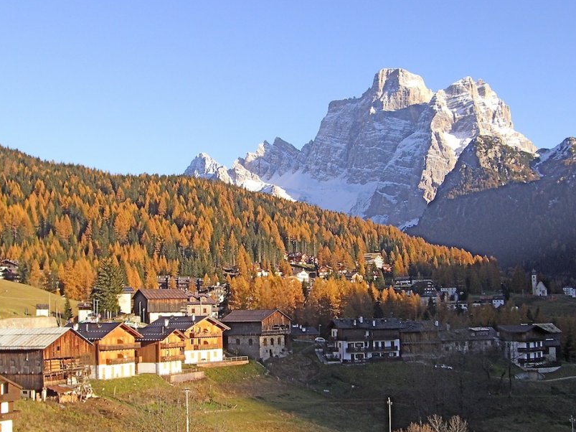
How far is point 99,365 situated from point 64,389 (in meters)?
9.10

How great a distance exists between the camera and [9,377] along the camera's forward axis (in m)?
69.7

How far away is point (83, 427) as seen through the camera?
60.1 meters

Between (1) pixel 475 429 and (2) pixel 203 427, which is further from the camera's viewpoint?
(1) pixel 475 429

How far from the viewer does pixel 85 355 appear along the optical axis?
75.1 metres

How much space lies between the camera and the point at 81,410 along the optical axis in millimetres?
64924

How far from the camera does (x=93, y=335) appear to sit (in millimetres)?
79239

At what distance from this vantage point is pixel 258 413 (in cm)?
7499

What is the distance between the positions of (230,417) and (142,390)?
990cm

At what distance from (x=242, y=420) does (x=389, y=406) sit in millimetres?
13729

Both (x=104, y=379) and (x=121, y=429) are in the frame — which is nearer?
(x=121, y=429)

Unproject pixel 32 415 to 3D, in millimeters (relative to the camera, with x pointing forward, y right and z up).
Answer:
(60854, -19046, -14905)

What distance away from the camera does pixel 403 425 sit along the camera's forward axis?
78.4 meters

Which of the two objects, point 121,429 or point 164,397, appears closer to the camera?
point 121,429

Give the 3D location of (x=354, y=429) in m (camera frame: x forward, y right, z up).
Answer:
(75.60, 6.20, -19.83)

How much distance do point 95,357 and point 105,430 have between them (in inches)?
694

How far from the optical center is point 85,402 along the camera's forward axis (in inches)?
2669

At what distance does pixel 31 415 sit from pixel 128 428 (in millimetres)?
7165

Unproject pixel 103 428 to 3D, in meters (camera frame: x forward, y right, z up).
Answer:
(60.87, -13.76, -15.83)

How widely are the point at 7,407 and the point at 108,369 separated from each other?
21.6 metres

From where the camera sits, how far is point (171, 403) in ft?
231
